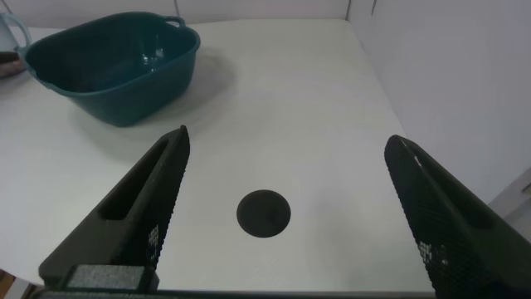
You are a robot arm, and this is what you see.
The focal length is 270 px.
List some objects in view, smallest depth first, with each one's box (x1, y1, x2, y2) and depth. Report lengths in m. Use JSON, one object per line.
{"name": "black round disc", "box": [236, 190, 290, 238], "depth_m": 0.290}
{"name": "teal plastic basin", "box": [21, 12, 200, 126], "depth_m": 0.476}

